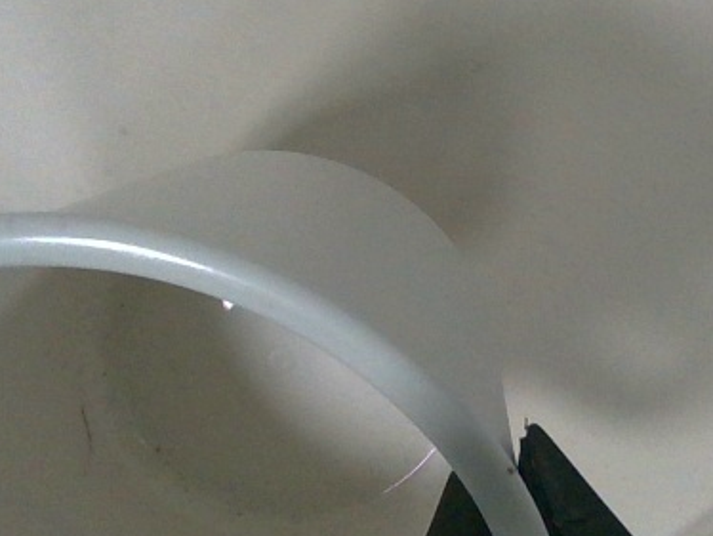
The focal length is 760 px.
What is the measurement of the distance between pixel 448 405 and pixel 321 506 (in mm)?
124

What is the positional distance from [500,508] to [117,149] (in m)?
0.148

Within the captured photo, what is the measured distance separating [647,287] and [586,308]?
17 mm

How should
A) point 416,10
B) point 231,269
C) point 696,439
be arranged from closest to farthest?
1. point 231,269
2. point 416,10
3. point 696,439

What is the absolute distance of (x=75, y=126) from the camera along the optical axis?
18.8cm

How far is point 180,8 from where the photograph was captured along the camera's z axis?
0.593 ft

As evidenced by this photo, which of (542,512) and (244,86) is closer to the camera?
(542,512)

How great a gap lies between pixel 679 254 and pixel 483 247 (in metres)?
0.051

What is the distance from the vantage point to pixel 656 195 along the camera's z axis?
18.7 centimetres

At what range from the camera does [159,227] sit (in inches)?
2.72

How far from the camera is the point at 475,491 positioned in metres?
0.071

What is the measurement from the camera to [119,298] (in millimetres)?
176

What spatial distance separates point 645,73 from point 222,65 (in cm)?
10.2

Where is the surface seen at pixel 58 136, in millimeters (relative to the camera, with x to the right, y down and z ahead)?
(-72, -32, 189)

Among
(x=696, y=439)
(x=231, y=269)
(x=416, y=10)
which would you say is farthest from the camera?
(x=696, y=439)

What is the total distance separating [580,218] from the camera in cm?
18.8

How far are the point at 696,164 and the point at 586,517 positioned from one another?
135 millimetres

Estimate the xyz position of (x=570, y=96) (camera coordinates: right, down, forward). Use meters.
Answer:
(0.052, -0.042, 0.182)

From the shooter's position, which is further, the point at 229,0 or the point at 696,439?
the point at 696,439

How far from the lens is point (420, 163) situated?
0.187m

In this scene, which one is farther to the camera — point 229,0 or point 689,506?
point 689,506

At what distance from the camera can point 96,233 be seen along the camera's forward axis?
68 mm

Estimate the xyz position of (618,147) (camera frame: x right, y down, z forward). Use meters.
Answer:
(0.065, -0.030, 0.184)
